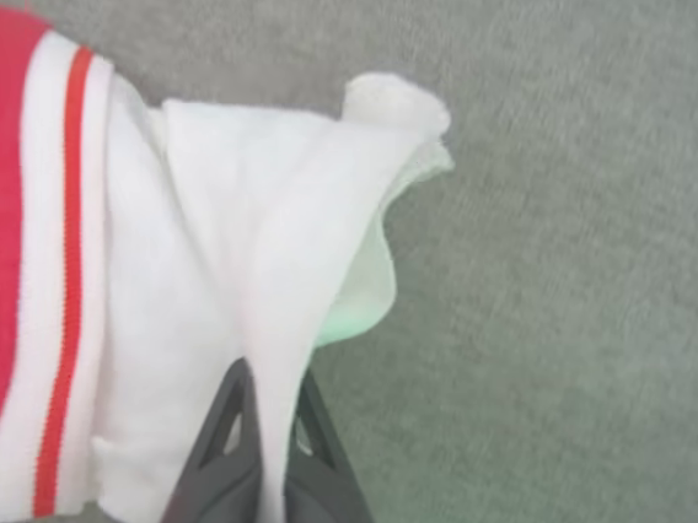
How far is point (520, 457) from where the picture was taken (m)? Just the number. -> 0.144
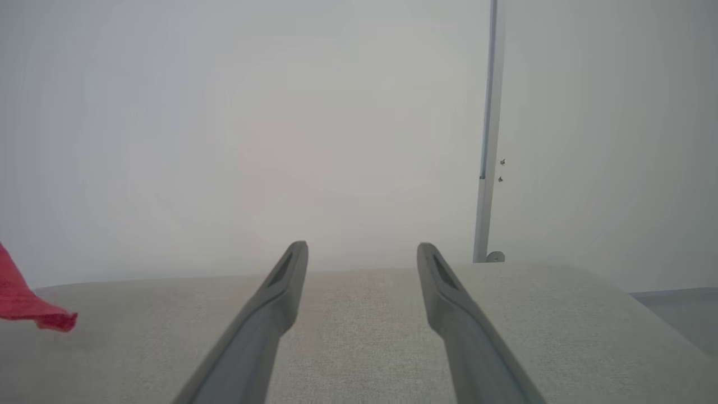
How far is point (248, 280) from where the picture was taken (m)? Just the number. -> 0.452
